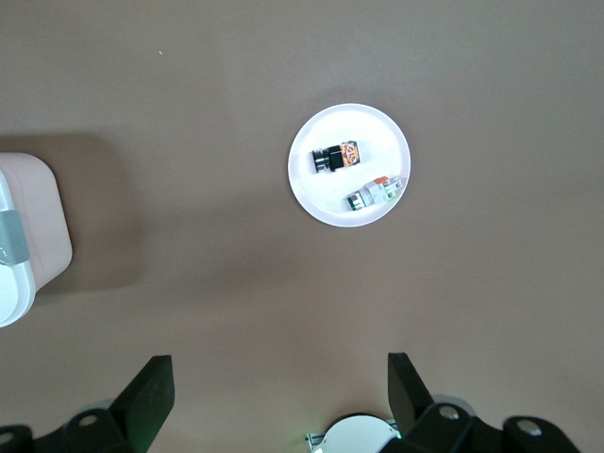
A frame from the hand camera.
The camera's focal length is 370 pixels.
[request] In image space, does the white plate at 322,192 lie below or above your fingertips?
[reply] The white plate at 322,192 appears above the fingertips in the photo.
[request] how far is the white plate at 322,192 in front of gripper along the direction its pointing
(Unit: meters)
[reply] It's 0.417 meters.
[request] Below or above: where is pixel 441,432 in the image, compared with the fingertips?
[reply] Pixel 441,432 appears below the fingertips in the image.
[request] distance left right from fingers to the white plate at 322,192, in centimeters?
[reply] For the white plate at 322,192: 4.3 centimeters right.
